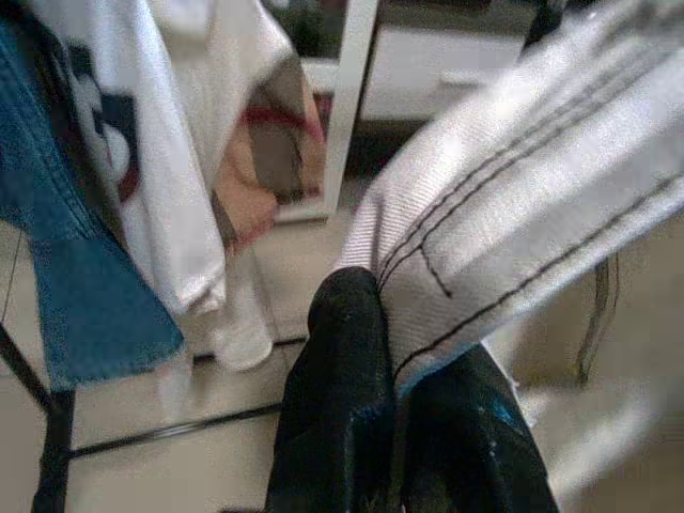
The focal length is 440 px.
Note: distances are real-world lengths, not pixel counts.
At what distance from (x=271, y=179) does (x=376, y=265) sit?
0.311 metres

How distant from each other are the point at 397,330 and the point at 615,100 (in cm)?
5.0

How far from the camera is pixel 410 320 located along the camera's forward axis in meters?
0.069

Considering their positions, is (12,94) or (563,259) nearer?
(563,259)

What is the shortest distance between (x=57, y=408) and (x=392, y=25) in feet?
3.157

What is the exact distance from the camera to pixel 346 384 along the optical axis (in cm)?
5.9

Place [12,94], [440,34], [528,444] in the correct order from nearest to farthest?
1. [528,444]
2. [12,94]
3. [440,34]

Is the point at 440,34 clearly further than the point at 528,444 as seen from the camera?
Yes

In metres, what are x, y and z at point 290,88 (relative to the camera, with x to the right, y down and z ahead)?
(-0.043, -0.129, 0.328)

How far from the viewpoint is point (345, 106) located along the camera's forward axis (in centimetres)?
93.5

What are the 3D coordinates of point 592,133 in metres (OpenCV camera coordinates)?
(0.038, -0.019, 0.066)

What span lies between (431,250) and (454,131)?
3.6cm

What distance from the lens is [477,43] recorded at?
95.8 centimetres

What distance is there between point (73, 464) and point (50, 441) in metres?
0.064

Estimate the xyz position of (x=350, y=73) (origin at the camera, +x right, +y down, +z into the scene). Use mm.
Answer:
(6, -380, 883)

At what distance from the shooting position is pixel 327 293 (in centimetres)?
7.9

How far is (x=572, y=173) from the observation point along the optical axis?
0.063m

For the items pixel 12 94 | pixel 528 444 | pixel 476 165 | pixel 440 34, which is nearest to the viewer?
pixel 528 444

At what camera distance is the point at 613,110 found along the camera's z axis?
2.62 inches

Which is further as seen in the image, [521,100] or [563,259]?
[521,100]

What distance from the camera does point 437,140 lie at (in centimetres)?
9.8

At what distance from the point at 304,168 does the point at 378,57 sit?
63.3 cm

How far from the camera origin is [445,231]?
0.073 meters
